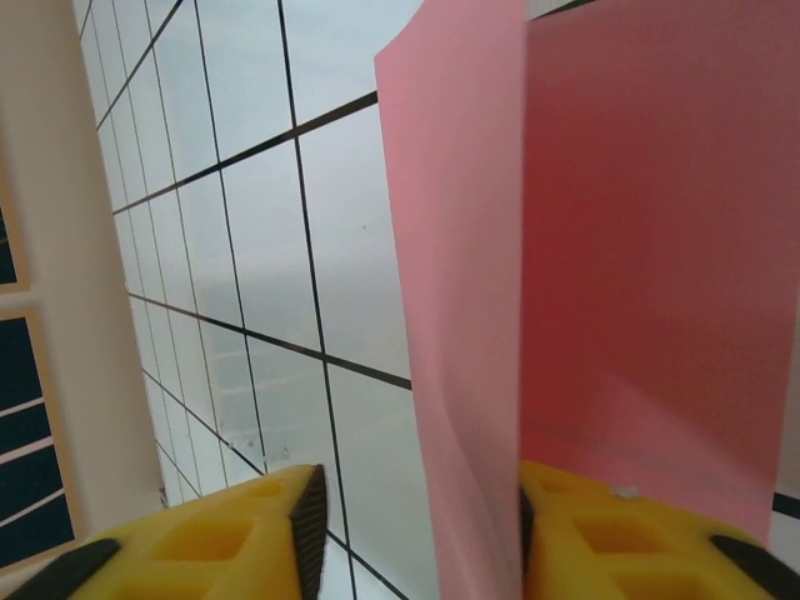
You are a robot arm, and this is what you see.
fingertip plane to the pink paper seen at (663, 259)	2.7 cm
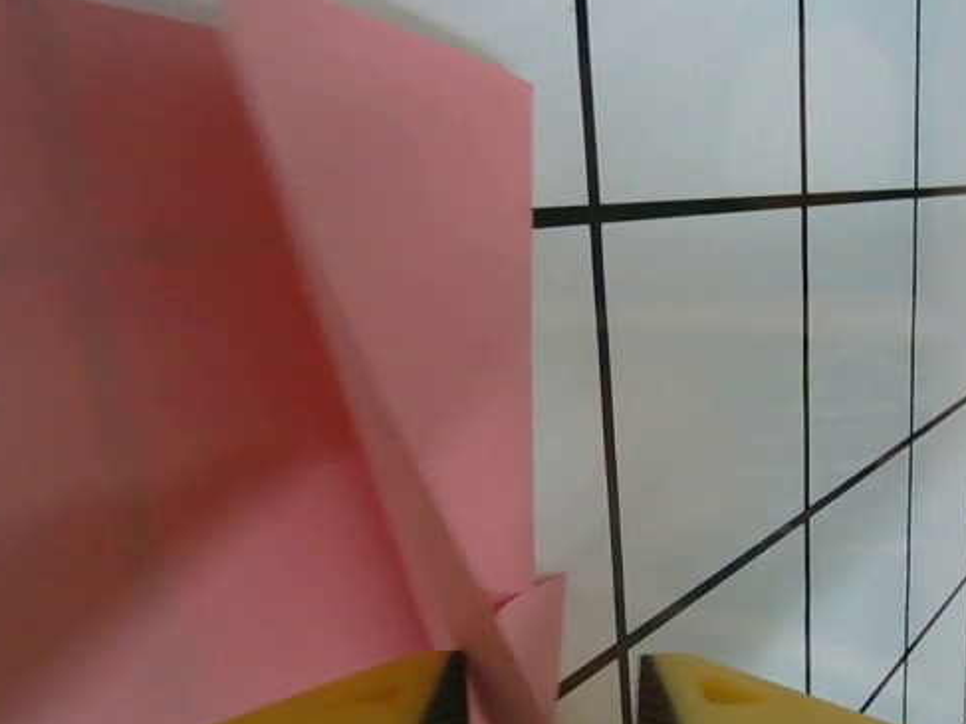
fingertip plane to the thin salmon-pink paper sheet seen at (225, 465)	2.6 cm
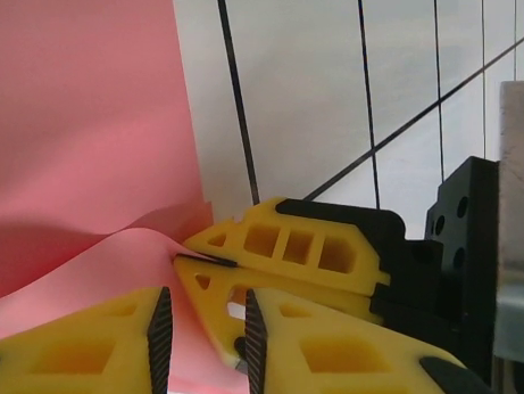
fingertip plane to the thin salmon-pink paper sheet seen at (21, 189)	3.1 cm
